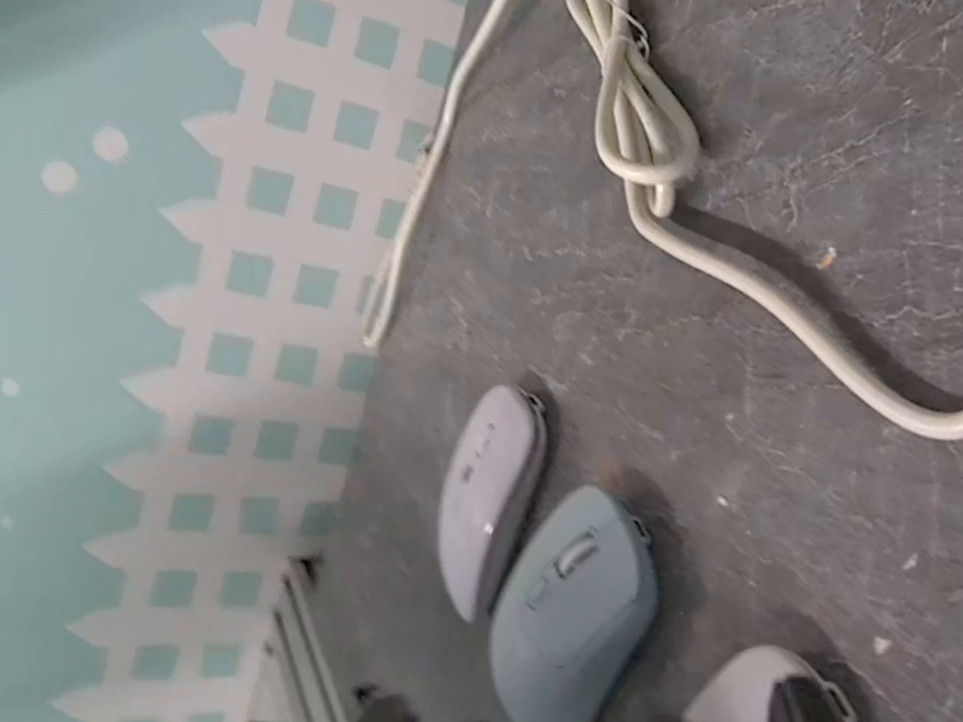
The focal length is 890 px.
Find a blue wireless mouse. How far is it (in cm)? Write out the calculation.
Position in the image: (573, 612)
Opposite edges: (507, 579), (633, 655)
Apparent size = √((633 - 507)² + (655 - 579)²) = 147 px
Actual size ≈ 5.9 cm
Depth = focal length · actual size / apparent size = 890 · 5.9 / 147 = 35.7 cm
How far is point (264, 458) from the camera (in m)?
0.708
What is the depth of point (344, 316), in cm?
71.1
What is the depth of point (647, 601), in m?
0.337
